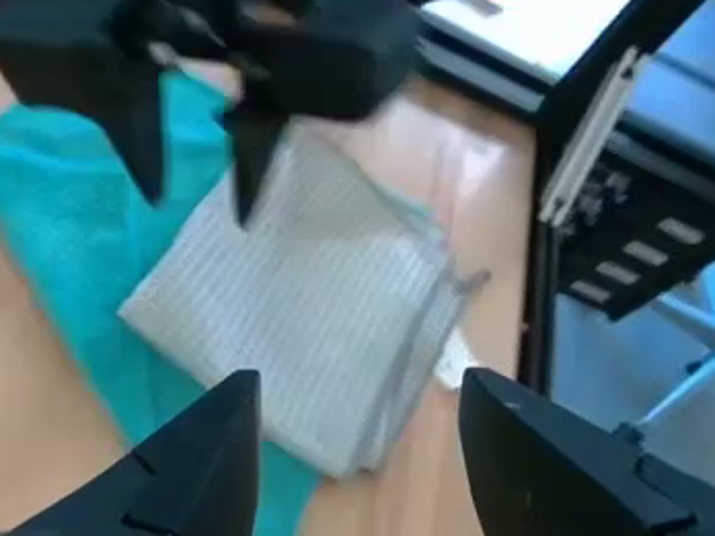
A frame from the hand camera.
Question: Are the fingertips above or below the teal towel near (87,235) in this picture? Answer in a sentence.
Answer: In the picture, the fingertips are below the teal towel near (87,235).

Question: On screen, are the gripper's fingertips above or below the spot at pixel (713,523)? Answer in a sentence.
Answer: The gripper's fingertips appear above the spot at pixel (713,523) in the 2D image.

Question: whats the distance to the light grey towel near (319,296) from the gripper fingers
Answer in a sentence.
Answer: I estimate 34.9 cm.

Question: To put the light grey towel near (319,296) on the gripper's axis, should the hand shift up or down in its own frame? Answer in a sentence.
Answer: You'd move down.

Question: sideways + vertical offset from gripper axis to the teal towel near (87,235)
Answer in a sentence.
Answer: Move 14.4 cm left and 5.5 cm down.

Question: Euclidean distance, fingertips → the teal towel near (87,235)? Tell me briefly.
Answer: About 34.9 cm straight-line.

